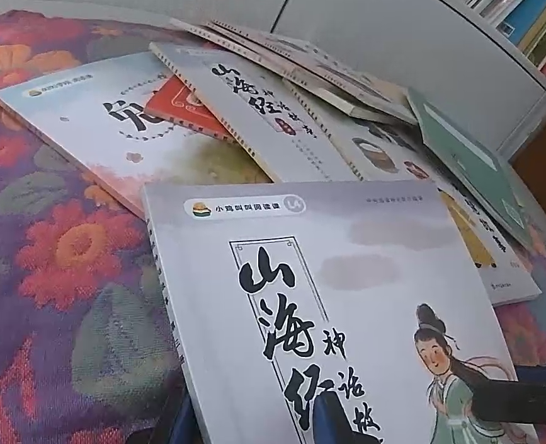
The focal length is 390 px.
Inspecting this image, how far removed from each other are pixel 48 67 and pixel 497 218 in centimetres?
37.6

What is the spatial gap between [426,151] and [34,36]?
0.35 meters

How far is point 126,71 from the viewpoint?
236 mm

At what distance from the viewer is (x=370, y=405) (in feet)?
0.42

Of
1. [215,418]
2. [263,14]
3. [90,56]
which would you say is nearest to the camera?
[215,418]

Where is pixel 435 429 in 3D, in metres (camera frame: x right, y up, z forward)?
(0.068, -0.079, 0.130)

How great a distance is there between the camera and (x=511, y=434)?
140 mm

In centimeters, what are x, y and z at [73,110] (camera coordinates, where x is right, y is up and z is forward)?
(-10.4, 6.5, 18.4)

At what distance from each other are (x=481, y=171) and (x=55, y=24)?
0.45 meters

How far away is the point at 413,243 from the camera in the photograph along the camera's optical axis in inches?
7.49

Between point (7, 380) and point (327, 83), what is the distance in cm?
27.3

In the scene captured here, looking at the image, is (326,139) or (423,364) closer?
(423,364)

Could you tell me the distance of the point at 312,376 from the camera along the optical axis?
12.5 cm

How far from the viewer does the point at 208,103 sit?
22.5cm

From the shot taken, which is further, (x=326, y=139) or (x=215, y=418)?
(x=326, y=139)

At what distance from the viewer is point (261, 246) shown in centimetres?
15.4

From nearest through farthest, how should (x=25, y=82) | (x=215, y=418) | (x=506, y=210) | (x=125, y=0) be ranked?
(x=215, y=418) < (x=25, y=82) < (x=506, y=210) < (x=125, y=0)

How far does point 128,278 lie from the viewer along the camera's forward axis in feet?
0.42

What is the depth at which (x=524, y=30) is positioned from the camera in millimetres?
512

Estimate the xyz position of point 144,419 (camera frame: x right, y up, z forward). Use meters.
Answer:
(-0.037, -0.056, 0.096)

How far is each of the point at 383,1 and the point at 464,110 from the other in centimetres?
24.6

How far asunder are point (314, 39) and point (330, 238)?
1.336 ft
